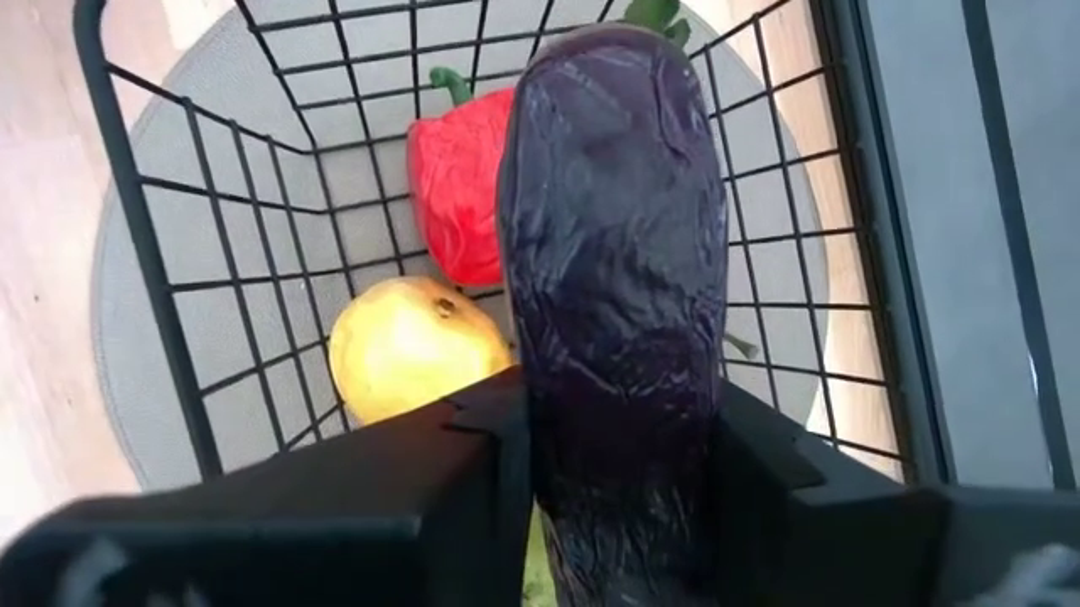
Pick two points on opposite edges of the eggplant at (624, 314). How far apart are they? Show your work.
Real span ≈ 3.3 cm
Edge pixels: (513, 314), (726, 314)
Apparent span = 726 − 513 = 213 px
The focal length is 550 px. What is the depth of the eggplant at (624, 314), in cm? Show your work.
Depth = focal length × real span ÷ apparent span = 550 × 3.3 ÷ 213 = 8.5 cm
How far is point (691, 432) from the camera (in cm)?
8.5
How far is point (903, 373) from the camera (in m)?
0.330
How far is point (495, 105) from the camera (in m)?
0.212
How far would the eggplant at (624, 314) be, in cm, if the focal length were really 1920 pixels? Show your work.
Depth = focal length × real span ÷ apparent span = 1920 × 3.3 ÷ 213 = 29.7 cm
